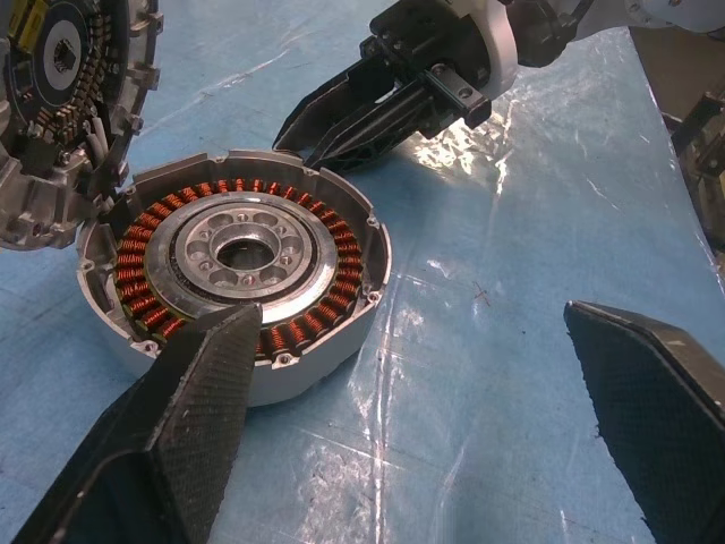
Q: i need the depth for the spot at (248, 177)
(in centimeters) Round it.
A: The spot at (248, 177) sits about 18 centimeters away.
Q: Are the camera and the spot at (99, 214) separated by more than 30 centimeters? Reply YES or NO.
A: NO
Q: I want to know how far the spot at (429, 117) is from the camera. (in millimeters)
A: It's about 219 millimeters away.
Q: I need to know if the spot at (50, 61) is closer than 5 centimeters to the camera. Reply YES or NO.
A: NO
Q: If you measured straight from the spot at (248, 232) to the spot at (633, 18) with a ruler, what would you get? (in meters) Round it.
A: Looks like 0.23 meters.
